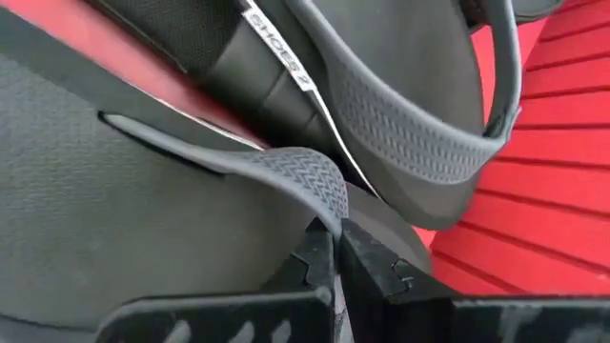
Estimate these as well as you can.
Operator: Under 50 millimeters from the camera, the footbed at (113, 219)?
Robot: No.
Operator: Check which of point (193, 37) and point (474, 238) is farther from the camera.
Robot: point (474, 238)
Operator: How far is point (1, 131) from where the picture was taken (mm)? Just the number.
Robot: 92
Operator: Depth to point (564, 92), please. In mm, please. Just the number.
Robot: 245
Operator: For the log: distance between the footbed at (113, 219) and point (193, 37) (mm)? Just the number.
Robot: 71
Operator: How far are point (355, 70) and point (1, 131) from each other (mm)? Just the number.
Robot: 112
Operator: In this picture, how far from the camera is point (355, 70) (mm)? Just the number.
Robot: 105
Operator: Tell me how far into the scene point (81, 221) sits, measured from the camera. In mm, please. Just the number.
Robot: 107
